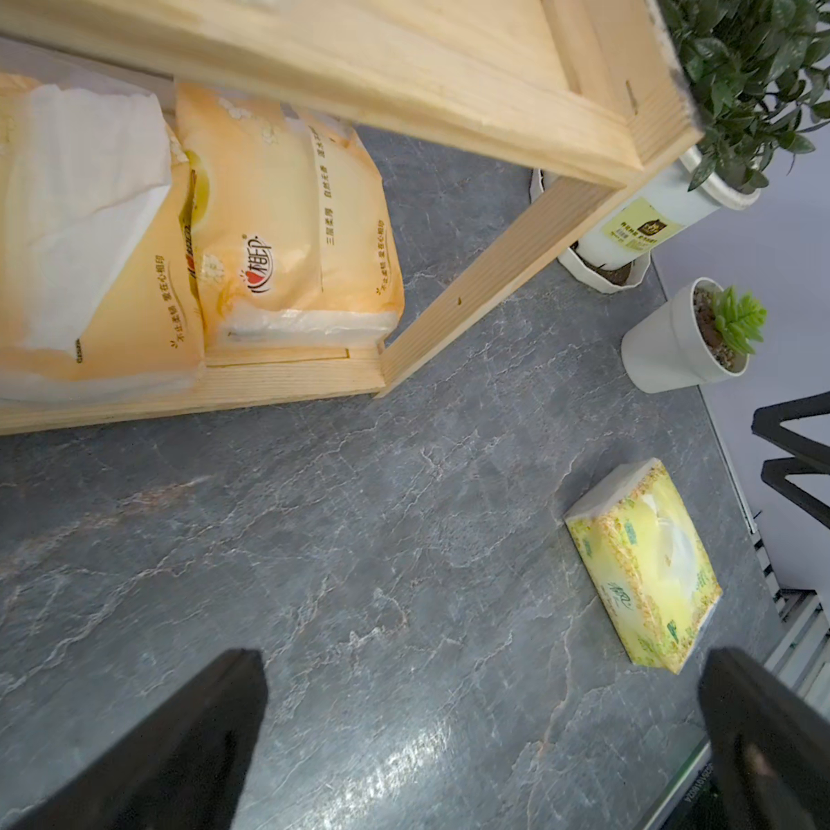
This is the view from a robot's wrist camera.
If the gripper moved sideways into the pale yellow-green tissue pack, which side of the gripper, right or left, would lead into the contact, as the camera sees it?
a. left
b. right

b.

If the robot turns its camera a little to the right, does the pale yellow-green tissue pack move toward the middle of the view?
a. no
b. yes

b.

